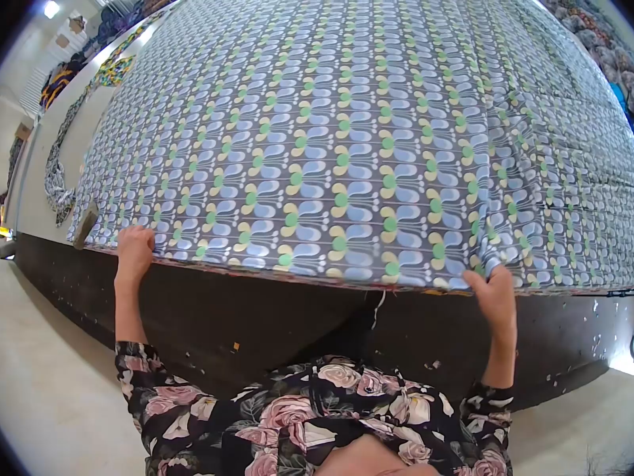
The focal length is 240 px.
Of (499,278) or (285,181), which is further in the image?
(285,181)

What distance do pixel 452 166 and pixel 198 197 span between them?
1.576ft

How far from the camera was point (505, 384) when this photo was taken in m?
0.243

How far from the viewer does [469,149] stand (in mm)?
367

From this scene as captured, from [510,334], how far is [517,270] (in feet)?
0.424

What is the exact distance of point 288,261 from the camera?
0.364 m

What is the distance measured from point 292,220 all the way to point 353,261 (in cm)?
11.7

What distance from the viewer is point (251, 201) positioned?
1.353ft

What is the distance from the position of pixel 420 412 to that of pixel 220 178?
500mm

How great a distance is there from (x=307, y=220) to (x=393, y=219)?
13.6 centimetres

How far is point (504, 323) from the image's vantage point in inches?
9.76

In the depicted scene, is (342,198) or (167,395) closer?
(167,395)

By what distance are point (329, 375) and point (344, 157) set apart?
1.105 ft

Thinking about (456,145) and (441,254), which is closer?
(441,254)

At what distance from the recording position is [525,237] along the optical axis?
1.049 ft

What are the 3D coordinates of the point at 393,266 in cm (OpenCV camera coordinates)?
(11.3, 4.2, 34.6)

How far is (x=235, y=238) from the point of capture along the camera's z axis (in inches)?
15.79

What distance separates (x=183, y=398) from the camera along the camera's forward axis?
9.18 inches

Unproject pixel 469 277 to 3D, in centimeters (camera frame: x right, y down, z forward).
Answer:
(23.1, 5.9, 31.4)

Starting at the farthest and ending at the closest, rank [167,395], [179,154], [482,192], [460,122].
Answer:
[179,154], [460,122], [482,192], [167,395]

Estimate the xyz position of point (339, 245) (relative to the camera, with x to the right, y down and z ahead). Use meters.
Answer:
(0.034, 0.011, 0.371)

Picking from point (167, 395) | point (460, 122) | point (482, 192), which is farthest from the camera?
point (460, 122)

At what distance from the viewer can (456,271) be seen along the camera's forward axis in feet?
1.110
